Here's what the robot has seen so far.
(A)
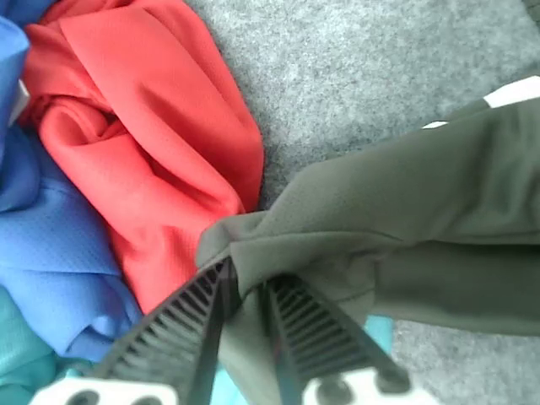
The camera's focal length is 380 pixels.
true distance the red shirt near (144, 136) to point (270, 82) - 74 millimeters
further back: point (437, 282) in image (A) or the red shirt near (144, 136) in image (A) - point (437, 282) in image (A)
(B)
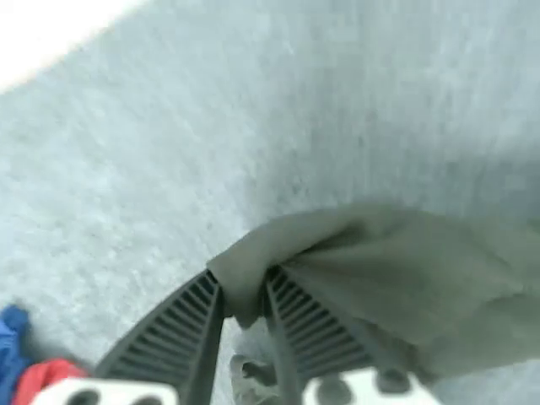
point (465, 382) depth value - 251 millimeters
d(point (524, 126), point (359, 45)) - 128 millimeters
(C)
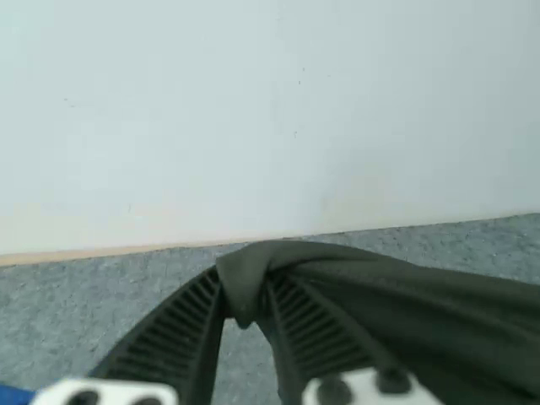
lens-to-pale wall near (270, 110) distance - 373 millimeters
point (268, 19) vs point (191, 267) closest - point (268, 19)
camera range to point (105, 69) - 340 millimeters
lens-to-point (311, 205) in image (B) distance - 280 millimeters
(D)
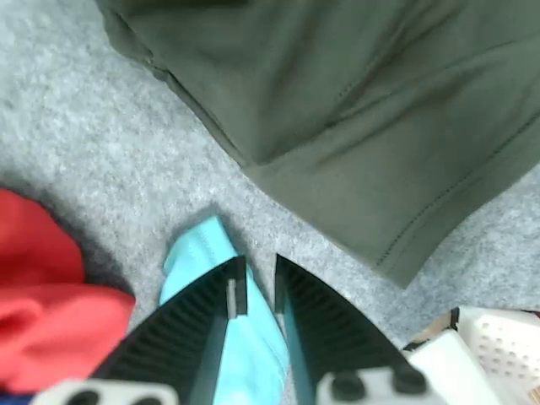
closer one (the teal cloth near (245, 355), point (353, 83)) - point (353, 83)
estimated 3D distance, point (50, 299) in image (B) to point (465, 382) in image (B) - 308 millimeters
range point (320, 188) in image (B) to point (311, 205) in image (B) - 14 millimeters
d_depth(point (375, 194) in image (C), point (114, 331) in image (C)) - 62 millimeters
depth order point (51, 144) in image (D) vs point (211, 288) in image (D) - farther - point (51, 144) in image (D)
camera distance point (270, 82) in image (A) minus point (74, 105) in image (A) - 51 millimeters
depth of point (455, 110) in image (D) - 170 millimeters
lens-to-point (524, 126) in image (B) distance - 263 millimeters
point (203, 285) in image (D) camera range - 116 millimeters
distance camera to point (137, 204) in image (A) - 121 millimeters
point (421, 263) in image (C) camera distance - 419 millimeters
